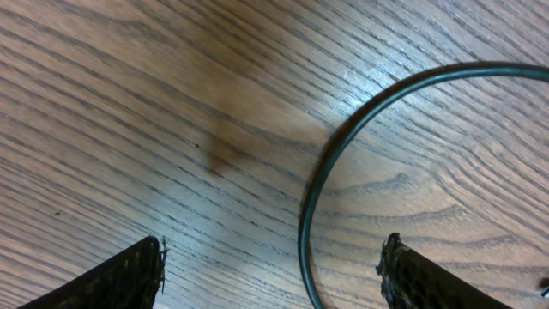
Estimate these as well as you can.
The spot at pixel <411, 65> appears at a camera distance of 10.4 centimeters.
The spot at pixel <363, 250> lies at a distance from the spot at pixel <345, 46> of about 9.0 centimeters.
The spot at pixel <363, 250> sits 13.0 centimeters from the camera.
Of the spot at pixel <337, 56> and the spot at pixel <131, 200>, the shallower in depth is the spot at pixel <337, 56>.
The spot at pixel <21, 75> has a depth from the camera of 11.0 centimeters.
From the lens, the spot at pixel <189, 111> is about 11.2 centimeters away.
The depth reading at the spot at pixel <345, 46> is 10.3 centimeters.
